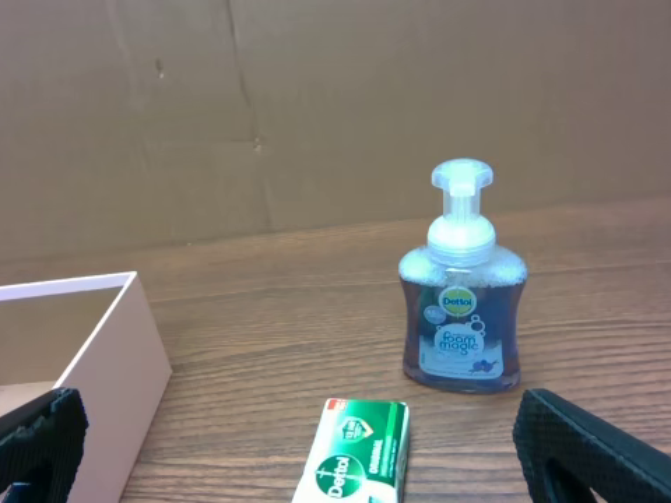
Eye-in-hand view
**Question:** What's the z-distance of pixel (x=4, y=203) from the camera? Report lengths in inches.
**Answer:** Around 24.2 in

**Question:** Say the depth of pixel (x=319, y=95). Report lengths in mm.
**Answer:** Around 549 mm

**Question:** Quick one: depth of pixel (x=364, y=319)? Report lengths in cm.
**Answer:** Around 43.6 cm

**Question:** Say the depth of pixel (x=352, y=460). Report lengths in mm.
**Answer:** Around 259 mm

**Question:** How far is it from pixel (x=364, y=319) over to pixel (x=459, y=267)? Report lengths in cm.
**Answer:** Around 16.6 cm

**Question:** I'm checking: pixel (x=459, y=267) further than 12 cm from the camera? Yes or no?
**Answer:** Yes

